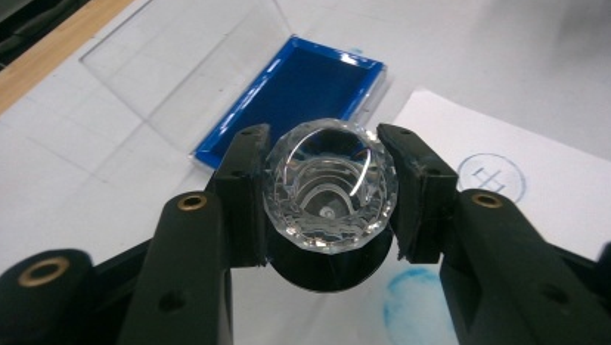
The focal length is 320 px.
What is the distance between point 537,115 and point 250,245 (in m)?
0.23

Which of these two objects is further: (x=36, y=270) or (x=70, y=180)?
(x=70, y=180)

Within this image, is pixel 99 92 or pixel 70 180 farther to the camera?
pixel 99 92

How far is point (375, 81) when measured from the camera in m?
0.24

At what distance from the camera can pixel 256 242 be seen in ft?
0.28

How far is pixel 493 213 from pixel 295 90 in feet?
0.62

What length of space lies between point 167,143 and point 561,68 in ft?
1.00

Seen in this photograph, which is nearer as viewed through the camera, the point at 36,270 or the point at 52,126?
the point at 36,270

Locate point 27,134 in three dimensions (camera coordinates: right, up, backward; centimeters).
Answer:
(-24.2, 3.3, -27.8)

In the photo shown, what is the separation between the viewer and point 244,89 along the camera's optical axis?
0.27 meters

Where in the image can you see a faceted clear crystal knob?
(329,186)

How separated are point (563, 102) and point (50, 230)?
1.226 ft

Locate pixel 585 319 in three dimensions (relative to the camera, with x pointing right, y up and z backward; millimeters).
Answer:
(42, -22, -48)

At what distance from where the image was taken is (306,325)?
0.575 ft

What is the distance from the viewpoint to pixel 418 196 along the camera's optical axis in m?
0.08

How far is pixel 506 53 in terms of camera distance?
0.820 feet

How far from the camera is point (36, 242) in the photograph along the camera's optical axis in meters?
0.22

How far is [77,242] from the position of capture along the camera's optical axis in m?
0.22
